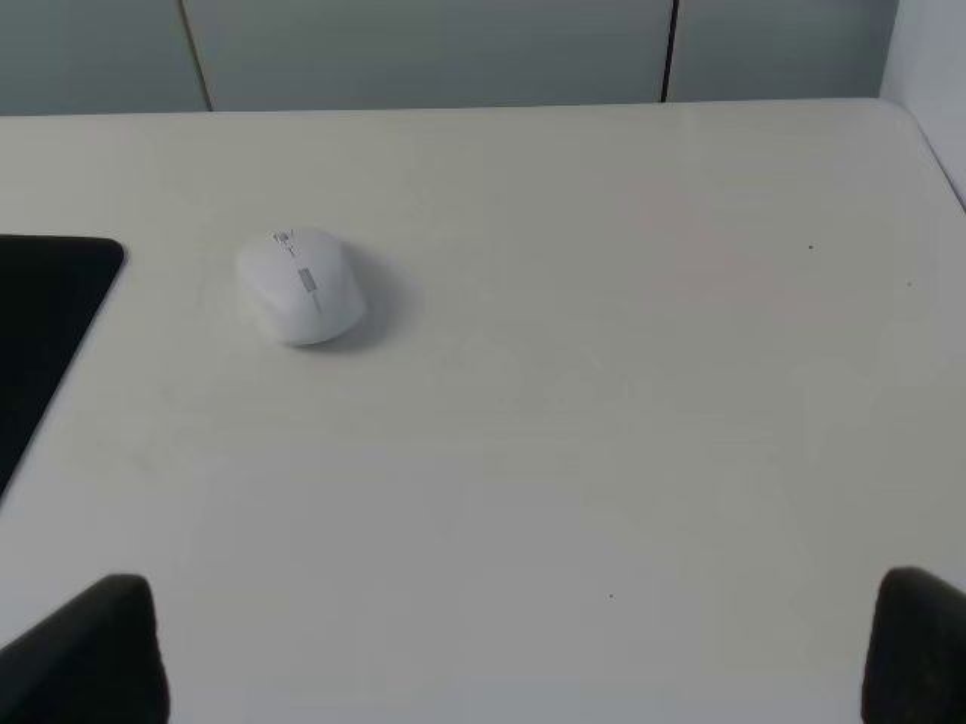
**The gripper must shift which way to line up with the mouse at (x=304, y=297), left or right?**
left

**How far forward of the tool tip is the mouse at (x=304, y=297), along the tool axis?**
352 millimeters

